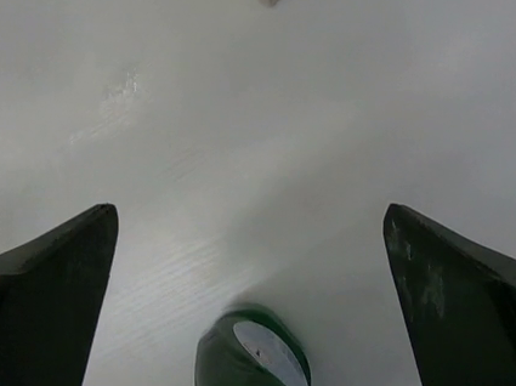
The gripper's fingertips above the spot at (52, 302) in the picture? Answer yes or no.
yes
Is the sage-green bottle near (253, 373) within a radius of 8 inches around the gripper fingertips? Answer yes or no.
yes
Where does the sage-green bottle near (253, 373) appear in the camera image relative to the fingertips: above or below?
below
